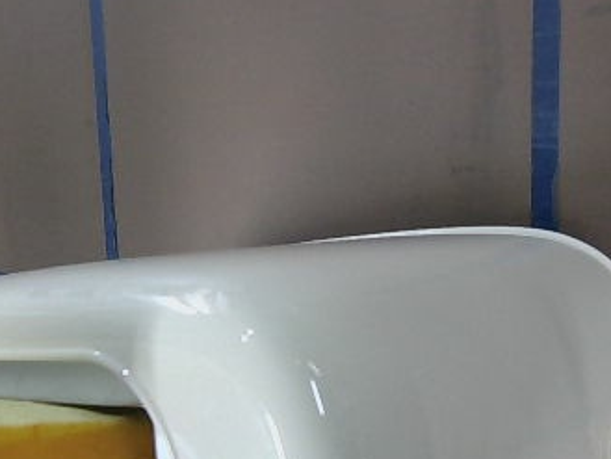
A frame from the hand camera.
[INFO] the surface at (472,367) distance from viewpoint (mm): 190
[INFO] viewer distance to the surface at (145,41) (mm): 422
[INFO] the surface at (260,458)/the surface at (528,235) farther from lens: surface at (528,235)
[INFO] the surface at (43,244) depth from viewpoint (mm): 501
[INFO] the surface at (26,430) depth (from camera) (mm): 190
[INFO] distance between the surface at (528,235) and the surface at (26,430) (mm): 161
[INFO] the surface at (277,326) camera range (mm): 172
